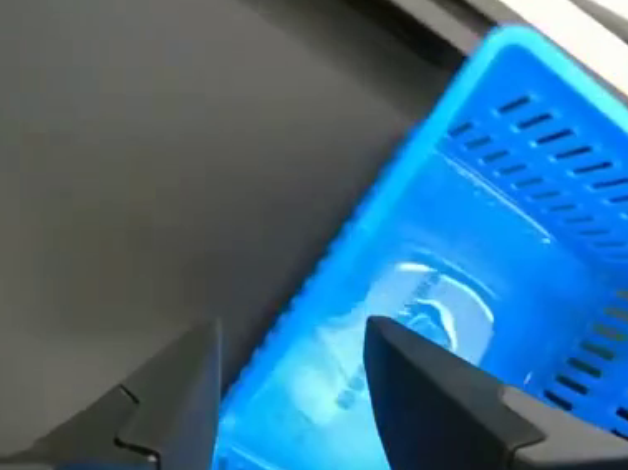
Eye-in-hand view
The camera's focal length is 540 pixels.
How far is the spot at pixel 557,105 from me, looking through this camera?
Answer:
About 0.150 m.
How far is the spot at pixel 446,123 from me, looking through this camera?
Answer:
About 0.136 m.
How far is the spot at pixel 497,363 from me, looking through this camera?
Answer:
About 0.209 m.
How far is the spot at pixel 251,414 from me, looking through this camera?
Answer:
About 0.189 m.
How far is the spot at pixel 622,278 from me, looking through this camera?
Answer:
About 0.214 m.
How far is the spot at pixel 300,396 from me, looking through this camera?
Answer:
About 0.193 m.
